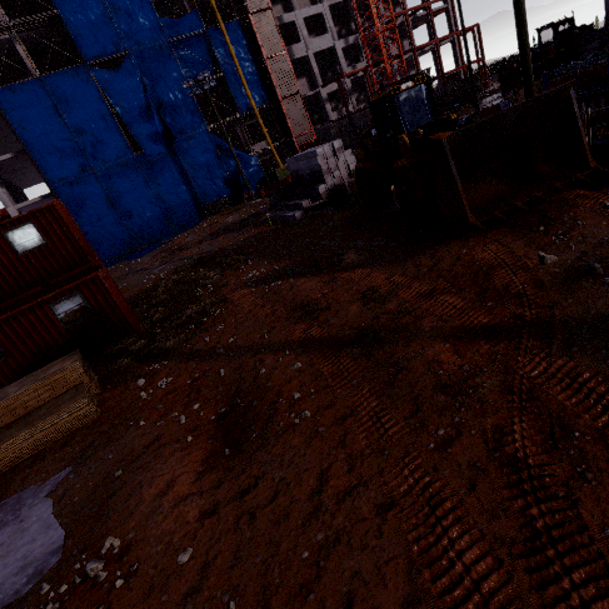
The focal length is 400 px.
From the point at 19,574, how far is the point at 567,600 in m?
7.21

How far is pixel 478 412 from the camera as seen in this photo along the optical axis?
5.36 metres

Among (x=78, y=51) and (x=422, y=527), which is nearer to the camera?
(x=422, y=527)

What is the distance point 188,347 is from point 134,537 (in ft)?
21.8

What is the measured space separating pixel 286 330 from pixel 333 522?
5.90 metres

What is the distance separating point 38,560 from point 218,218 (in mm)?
36112

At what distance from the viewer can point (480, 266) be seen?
9.10 meters

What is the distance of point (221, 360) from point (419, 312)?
197 inches

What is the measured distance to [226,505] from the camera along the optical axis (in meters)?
5.63

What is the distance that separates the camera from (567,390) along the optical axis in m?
5.08

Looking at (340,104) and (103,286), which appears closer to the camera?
(103,286)

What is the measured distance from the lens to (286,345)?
30.8ft

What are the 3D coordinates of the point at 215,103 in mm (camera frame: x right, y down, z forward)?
(-10308, -23470, 48975)

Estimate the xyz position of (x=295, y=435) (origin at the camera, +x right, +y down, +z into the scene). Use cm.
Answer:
(-13, 216, 641)

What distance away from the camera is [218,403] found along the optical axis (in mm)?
8529

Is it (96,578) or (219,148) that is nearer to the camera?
(96,578)

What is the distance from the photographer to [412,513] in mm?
4420

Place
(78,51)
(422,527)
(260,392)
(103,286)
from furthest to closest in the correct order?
1. (78,51)
2. (103,286)
3. (260,392)
4. (422,527)

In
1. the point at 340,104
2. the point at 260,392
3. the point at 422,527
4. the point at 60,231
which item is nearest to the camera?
the point at 422,527

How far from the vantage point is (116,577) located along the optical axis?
516cm

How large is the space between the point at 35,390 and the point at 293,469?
313 inches

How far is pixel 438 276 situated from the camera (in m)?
9.63

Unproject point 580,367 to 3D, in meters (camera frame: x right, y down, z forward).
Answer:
(3.86, 0.88, 5.42)
